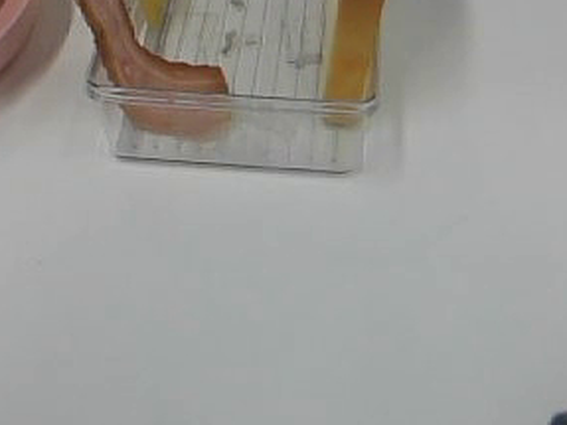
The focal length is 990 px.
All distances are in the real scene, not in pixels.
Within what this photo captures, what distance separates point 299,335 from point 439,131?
14.0 cm

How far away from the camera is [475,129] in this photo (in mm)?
491

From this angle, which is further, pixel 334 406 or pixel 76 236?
pixel 76 236

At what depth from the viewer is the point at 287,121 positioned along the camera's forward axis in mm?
450

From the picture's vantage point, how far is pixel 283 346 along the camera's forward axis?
40.6 centimetres

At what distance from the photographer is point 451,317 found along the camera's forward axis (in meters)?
0.42

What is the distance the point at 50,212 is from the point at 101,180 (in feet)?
0.10

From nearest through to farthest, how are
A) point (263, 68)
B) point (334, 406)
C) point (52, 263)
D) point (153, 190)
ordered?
point (334, 406) → point (52, 263) → point (153, 190) → point (263, 68)

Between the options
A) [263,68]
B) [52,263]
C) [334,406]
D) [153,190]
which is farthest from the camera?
[263,68]

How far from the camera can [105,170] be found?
46.9 centimetres

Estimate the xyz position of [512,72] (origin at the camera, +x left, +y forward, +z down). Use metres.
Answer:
(-0.117, 0.518, -0.072)

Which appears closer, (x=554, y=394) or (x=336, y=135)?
(x=554, y=394)

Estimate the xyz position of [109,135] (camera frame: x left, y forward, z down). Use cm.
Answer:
(8.3, 46.7, -3.7)

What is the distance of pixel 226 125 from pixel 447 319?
0.13m

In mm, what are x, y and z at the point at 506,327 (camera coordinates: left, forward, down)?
(-92, 414, 48)

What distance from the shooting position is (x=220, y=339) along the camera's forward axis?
40.7 centimetres

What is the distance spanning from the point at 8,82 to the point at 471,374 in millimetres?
278

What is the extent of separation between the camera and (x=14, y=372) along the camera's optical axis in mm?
395

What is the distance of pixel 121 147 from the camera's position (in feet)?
1.55

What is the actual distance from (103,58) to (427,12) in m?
0.19

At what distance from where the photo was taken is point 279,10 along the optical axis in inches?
21.70

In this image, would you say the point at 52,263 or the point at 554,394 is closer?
the point at 554,394

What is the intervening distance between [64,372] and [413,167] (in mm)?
191
